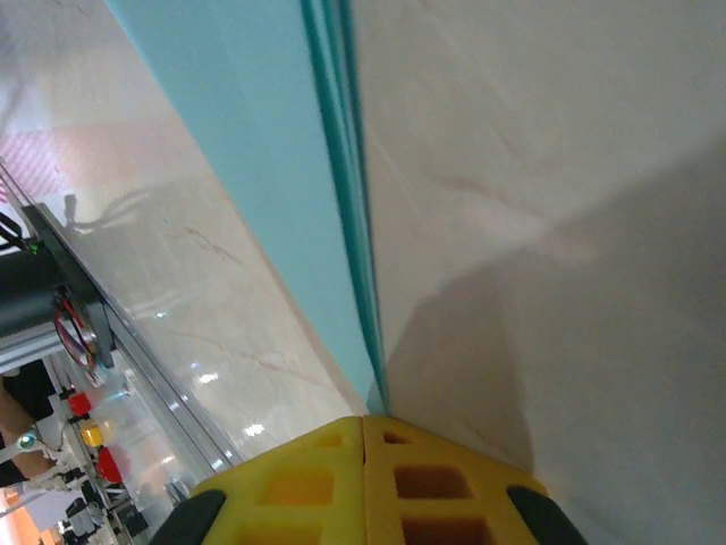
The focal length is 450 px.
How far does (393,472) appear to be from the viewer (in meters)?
0.07

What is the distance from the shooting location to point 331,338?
0.301 ft

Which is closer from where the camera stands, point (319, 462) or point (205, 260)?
point (319, 462)

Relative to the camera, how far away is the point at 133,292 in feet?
0.72

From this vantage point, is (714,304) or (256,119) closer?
(714,304)

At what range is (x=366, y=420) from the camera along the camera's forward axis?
87 mm

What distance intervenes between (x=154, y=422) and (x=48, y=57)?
221 millimetres

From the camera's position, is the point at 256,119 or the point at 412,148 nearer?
the point at 412,148

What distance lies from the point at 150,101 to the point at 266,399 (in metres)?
0.09

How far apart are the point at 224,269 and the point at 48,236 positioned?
12.77 inches

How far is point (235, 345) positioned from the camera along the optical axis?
138 mm

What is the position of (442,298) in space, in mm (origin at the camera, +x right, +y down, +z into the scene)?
(13, 4, 66)

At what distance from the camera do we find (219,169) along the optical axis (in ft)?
0.34

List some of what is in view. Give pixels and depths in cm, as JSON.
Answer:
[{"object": "plane", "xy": [261, 148], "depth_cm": 8.5}]

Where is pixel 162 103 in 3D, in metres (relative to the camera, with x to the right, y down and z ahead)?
(-0.052, -0.045, 0.118)

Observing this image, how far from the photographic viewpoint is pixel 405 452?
0.07 metres

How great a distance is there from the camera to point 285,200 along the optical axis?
8.6cm
